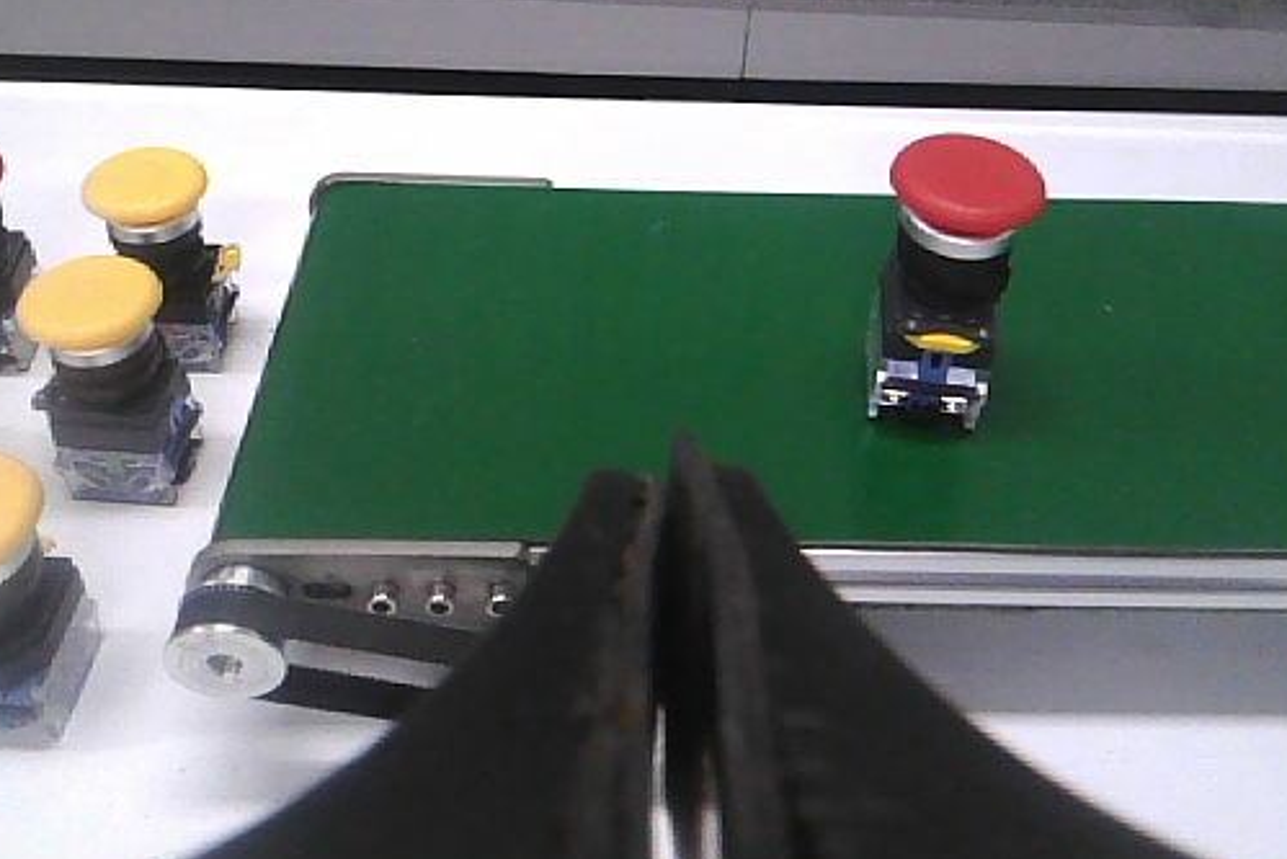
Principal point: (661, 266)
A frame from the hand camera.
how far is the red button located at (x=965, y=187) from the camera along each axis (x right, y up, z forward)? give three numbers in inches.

3.1, 0.8, 12.9

